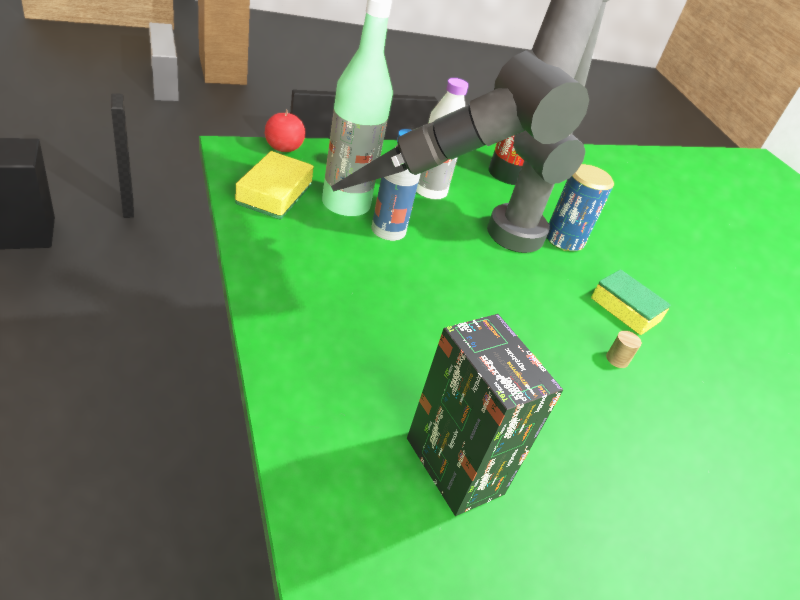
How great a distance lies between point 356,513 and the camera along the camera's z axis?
59.8 centimetres

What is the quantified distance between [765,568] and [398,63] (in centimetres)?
345.5

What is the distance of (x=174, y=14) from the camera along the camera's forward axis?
355.7 centimetres

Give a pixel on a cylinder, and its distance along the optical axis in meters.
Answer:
(623, 349), 0.802 meters

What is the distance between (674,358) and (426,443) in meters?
0.41

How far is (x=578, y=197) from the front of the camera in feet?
3.08

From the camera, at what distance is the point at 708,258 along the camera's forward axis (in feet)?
3.50

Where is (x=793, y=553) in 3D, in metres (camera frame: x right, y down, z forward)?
(0.409, 0.263, 0.660)

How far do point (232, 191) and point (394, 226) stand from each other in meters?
0.25

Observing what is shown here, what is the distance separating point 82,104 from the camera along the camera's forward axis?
265.7 cm

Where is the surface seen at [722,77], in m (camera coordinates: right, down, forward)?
(1.969, -1.359, 3.877)

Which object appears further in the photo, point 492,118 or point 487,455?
point 492,118

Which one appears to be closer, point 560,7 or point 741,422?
point 560,7

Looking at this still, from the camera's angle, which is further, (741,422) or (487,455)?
(741,422)

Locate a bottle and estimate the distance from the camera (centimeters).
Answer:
(394, 203), 88.9 centimeters

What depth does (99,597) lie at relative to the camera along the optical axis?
4.180 ft

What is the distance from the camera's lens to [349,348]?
754 mm

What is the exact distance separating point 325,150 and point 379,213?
242 mm

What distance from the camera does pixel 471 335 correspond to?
0.56 metres
